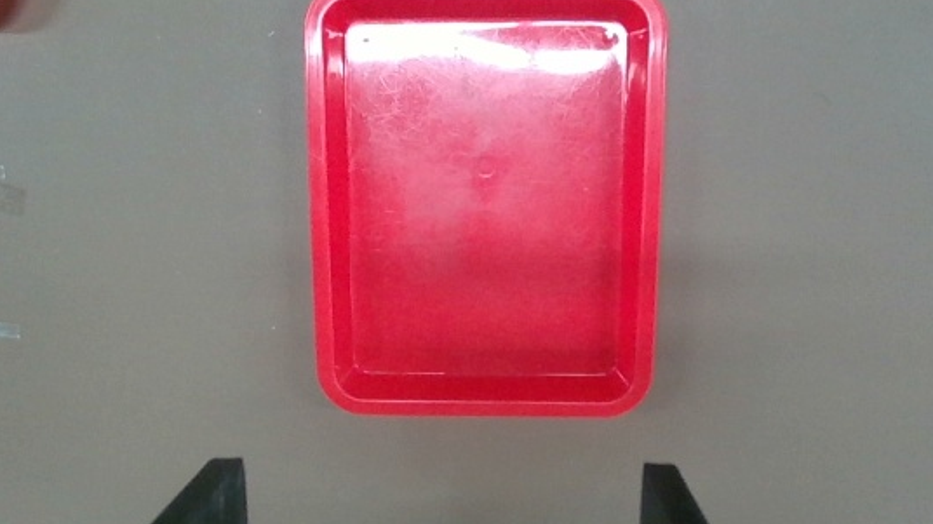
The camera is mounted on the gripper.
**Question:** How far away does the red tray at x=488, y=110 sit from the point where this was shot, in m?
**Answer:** The camera is 0.523 meters from the red tray at x=488, y=110.

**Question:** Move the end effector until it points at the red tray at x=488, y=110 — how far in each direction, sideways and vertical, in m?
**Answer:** The offset is 0.009 meters to the right and 0.113 meters up.

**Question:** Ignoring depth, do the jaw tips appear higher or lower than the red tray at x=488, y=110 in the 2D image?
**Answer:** In the 2D image, the jaw tips appear lower than the red tray at x=488, y=110.

